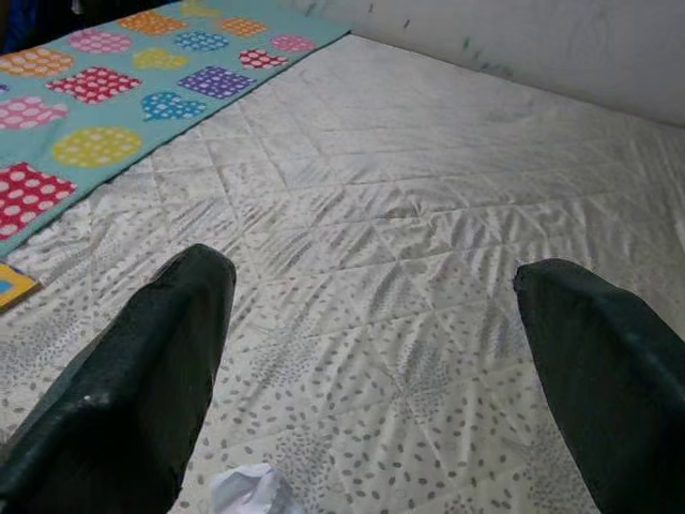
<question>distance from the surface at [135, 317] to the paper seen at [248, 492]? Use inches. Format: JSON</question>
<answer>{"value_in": 13.6}</answer>
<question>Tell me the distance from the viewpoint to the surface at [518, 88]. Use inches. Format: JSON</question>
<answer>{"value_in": 49.1}</answer>
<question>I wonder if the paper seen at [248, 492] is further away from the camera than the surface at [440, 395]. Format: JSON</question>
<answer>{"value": false}</answer>
